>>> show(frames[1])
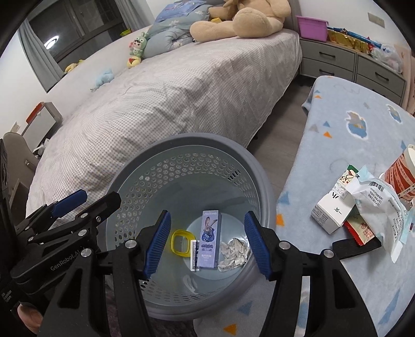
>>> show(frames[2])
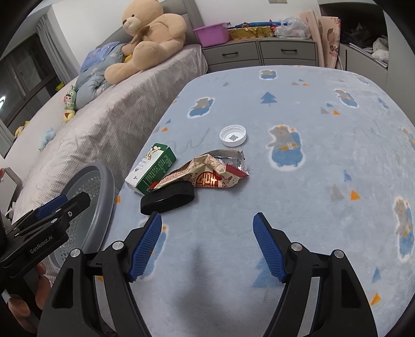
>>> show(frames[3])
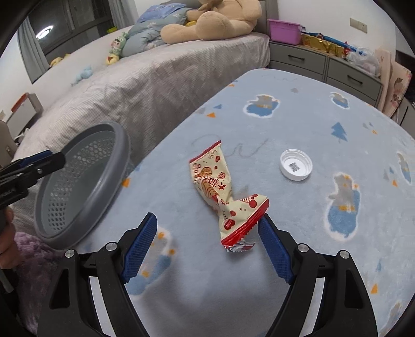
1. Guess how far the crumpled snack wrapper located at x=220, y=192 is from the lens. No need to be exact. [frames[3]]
About 14 cm
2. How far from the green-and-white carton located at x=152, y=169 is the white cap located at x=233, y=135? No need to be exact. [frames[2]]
About 13 cm
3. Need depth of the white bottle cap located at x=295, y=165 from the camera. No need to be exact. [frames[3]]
About 17 cm
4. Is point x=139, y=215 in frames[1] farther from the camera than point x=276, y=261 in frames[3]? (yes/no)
Yes
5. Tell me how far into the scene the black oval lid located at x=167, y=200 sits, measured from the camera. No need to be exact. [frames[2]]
About 18 cm
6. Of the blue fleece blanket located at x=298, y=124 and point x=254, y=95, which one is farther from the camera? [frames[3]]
Point x=254, y=95
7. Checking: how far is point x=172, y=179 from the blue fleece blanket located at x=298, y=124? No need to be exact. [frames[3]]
About 20 cm
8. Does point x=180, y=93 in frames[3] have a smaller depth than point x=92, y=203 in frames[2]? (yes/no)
No
